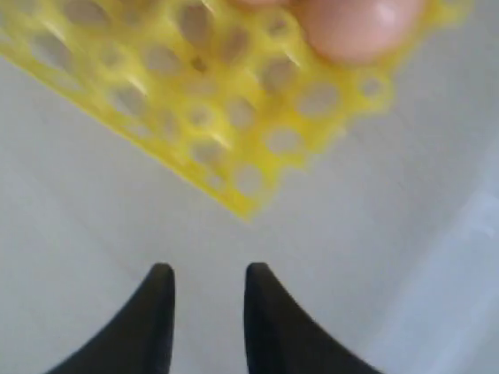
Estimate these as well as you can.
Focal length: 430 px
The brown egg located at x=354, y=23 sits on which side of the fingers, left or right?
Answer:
right
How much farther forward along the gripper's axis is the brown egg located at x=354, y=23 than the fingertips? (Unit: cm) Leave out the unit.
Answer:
6.7
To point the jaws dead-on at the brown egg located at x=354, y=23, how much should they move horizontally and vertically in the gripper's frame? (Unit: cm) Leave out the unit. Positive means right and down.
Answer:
5.2, -6.9
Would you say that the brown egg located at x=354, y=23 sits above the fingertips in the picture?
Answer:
yes
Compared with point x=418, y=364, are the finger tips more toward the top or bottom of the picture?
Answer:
top
